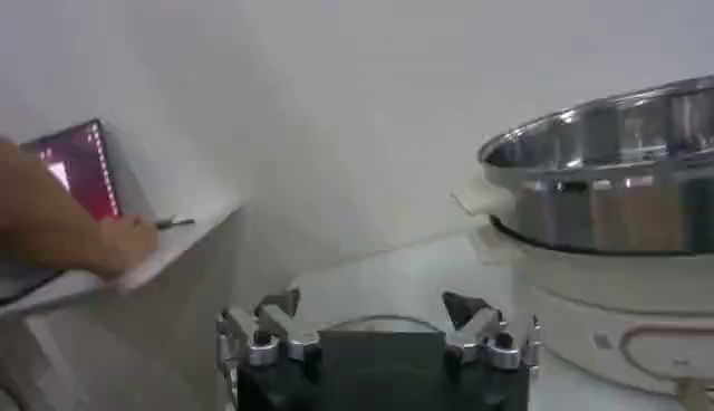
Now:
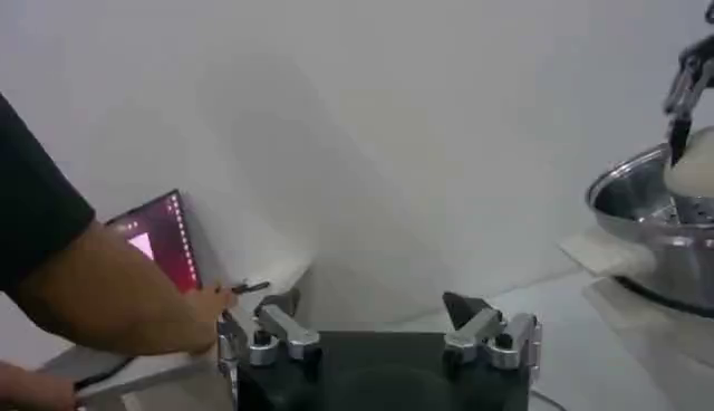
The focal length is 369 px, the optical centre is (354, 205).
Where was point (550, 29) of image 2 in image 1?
out of view
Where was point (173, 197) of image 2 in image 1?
[94, 126]
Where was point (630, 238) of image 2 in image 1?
[502, 184]
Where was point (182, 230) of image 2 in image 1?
[102, 160]
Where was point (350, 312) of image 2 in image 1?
[275, 255]
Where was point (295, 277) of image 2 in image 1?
[221, 218]
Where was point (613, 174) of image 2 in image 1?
[506, 137]
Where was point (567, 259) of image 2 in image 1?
[474, 218]
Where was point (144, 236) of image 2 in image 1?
[59, 165]
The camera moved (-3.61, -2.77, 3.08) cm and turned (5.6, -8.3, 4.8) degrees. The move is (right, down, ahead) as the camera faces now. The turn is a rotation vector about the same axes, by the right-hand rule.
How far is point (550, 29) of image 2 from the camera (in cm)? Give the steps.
Same point in image 1: out of view, so can't triangulate
Estimated depth ≈ 57.3 cm
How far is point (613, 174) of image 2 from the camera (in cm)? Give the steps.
Same point in image 1: (506, 137)
Lens distortion: small
With the camera's turn undone = (506, 137) rotated by (-5.6, 8.3, -4.8) degrees = (565, 155)
Disparity in x = 565 − 613 = -48 px
Pixels from centre = 565 − 354 = 211 px
Depth = (focal length × move right − pixels from centre × move ahead) ÷ disparity = (369 × (-3.61) − 211 × 3.08) ÷ (-48) = (-1332.09 − 649.88) ÷ (-48) = -1981.97 ÷ (-48) = 41.3 cm
